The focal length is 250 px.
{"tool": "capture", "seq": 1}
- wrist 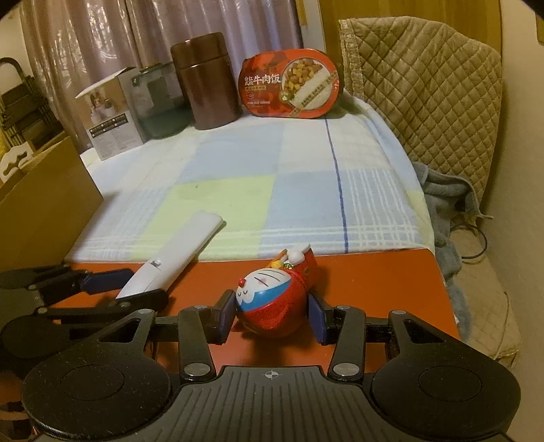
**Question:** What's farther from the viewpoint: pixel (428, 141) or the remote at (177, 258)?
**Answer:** pixel (428, 141)

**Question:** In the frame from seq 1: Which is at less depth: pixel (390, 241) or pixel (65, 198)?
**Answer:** pixel (390, 241)

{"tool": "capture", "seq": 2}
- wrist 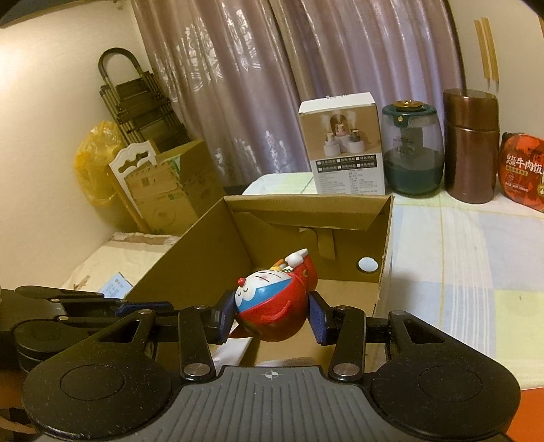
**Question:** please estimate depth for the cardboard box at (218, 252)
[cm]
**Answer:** 32.1 cm

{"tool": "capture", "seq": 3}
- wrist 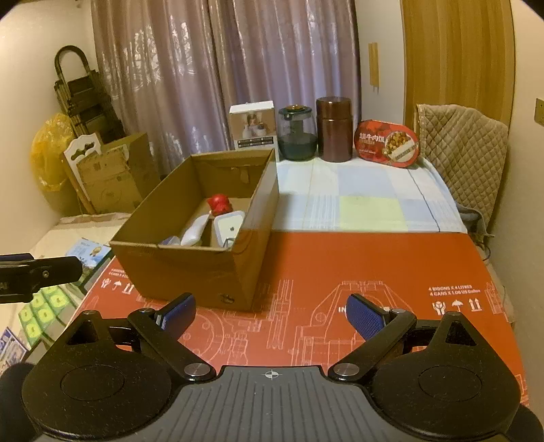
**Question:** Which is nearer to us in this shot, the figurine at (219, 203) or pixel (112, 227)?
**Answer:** the figurine at (219, 203)

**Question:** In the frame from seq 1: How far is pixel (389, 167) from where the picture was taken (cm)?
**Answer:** 27.6 cm

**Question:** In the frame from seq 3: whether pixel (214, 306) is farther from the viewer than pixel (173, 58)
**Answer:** nope

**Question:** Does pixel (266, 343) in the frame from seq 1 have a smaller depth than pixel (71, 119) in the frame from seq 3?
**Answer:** yep

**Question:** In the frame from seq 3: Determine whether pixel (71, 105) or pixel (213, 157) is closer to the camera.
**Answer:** pixel (213, 157)

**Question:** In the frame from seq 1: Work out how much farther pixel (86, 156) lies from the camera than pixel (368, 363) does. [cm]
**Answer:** 44.7 cm

